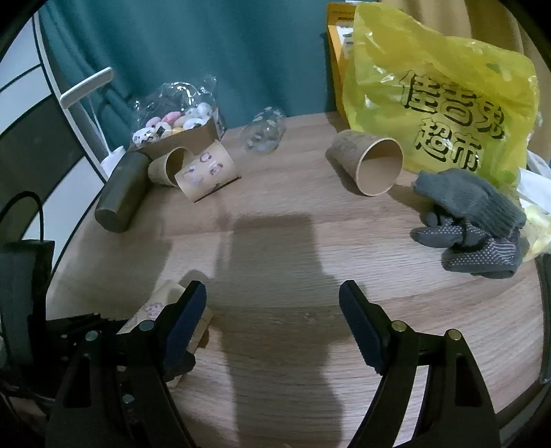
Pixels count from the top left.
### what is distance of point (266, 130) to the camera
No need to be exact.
Approximately 33 centimeters.

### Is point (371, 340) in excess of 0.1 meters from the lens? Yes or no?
No.

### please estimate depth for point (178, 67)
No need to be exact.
Approximately 36 centimeters.

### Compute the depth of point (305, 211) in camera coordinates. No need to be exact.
Approximately 24 centimeters.

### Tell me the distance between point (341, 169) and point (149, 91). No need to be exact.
Approximately 49 centimeters.

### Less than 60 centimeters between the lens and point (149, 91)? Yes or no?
Yes.

